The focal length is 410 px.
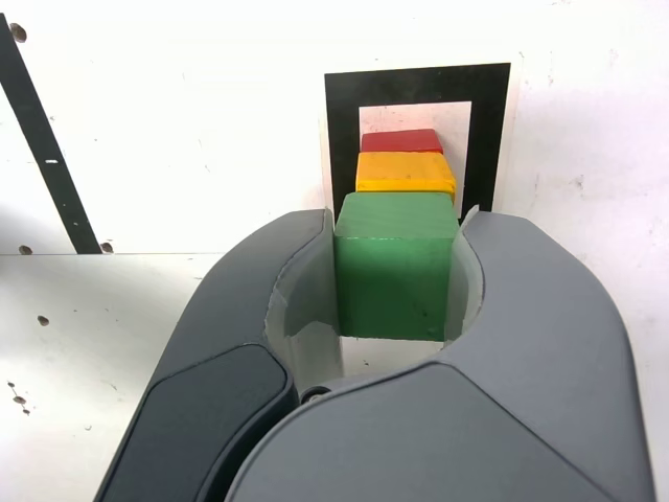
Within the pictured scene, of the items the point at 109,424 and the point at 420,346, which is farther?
the point at 109,424

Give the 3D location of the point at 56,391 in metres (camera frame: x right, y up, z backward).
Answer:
(-0.254, -0.130, -0.375)

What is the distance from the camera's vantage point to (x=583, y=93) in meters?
0.213

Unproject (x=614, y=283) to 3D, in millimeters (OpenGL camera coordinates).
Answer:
(187, -21, -268)

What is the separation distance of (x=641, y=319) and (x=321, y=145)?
24.9 centimetres

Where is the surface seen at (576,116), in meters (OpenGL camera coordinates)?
(0.133, 0.073, -0.219)

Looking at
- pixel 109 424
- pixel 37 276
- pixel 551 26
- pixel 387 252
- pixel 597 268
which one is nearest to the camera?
pixel 387 252

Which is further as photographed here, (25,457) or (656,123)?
(25,457)

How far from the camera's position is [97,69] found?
22.8cm

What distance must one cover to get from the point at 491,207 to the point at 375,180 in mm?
121

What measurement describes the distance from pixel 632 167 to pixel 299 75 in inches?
7.69

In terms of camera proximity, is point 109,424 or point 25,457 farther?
point 25,457

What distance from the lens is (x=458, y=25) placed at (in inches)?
7.99

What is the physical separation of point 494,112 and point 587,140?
55 millimetres

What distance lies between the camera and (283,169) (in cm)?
24.8

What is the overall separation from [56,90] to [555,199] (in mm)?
302

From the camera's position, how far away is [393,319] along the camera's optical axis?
4.90 inches

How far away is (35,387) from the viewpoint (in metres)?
0.374

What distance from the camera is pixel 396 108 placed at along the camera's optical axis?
22.5 cm

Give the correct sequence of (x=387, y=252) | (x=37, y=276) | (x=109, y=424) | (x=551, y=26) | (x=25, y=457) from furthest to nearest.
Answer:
(x=25, y=457) → (x=109, y=424) → (x=37, y=276) → (x=551, y=26) → (x=387, y=252)

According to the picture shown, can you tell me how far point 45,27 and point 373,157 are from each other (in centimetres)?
19.4

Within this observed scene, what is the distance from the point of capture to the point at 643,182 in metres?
0.234

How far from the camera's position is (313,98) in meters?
0.227
